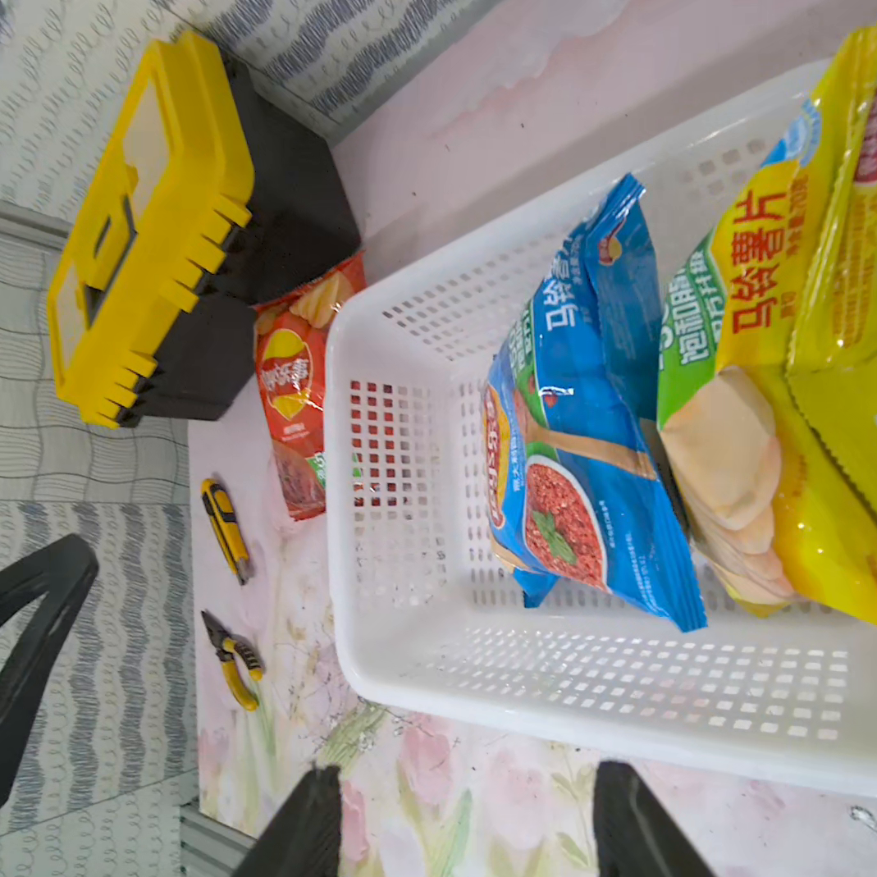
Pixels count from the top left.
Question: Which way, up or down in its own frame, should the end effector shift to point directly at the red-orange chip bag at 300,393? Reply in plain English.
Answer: In the end effector's frame, the vertical direction toward the red-orange chip bag at 300,393 is down.

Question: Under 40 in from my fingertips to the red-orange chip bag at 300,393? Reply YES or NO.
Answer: YES

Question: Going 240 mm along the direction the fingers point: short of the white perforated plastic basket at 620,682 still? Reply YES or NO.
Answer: NO

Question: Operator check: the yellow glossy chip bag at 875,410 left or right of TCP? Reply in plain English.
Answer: Relative to the gripper, the yellow glossy chip bag at 875,410 is on the right.

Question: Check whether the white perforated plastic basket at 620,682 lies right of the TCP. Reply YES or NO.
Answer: YES

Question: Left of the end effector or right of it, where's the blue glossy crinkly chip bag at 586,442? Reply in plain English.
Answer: In the photo, the blue glossy crinkly chip bag at 586,442 is found to the right of the gripper.

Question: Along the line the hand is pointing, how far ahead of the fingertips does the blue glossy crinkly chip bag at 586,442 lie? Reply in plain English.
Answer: Along where the gripper points, the separation between its tips and the blue glossy crinkly chip bag at 586,442 is 13.0 cm.

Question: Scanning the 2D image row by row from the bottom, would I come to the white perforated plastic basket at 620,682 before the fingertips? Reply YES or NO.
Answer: NO.

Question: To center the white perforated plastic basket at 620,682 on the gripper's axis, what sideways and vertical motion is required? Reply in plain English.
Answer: To center the white perforated plastic basket at 620,682 on the tool axis, the gripper moves 8.4 cm right and 13.5 cm down.

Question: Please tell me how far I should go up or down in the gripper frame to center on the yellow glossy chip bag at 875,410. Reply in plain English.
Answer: The gripper's vertical error to the yellow glossy chip bag at 875,410, expressed in its own frame, is 3.3 cm up.

